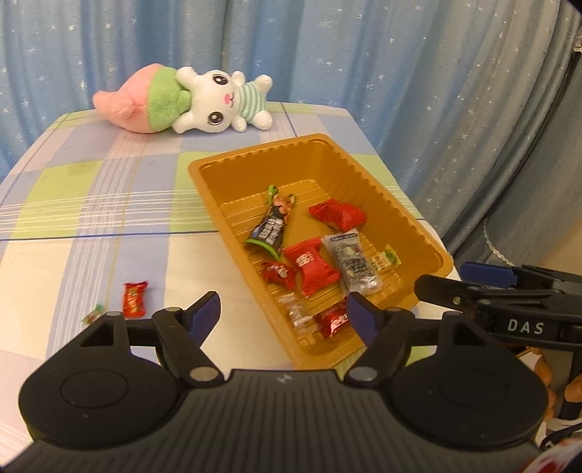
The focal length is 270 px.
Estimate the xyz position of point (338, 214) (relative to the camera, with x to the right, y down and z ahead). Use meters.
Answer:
(0.068, -0.021, 0.336)

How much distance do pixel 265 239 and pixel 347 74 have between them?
557mm

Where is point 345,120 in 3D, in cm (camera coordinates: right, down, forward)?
(14.6, -26.3, 60.4)

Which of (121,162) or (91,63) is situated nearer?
(121,162)

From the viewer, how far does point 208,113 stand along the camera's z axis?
43.9cm

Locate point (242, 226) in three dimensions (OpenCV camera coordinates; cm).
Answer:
(-5.3, -0.6, 34.1)

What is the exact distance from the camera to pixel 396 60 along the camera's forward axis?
25.45 inches

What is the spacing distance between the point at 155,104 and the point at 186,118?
0.217 feet

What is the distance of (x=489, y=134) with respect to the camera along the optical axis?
2.729ft

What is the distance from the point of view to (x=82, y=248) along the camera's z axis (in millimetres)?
284

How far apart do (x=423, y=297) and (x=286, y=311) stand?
0.144m

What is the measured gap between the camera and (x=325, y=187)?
1.321 feet

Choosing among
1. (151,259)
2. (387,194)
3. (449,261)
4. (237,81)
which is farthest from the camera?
(237,81)

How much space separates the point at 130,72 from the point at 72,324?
64.7 cm

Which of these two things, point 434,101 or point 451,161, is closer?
point 434,101

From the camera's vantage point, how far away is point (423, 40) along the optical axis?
0.583m

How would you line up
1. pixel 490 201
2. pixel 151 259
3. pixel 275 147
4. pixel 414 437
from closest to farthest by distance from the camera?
pixel 414 437 < pixel 151 259 < pixel 275 147 < pixel 490 201

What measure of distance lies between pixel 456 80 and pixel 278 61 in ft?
1.915

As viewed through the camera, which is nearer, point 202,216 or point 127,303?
point 127,303

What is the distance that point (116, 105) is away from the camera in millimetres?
350

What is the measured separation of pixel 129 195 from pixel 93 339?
13.36 inches

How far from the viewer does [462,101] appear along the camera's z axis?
767 millimetres

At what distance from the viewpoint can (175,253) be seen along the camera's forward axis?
307 millimetres
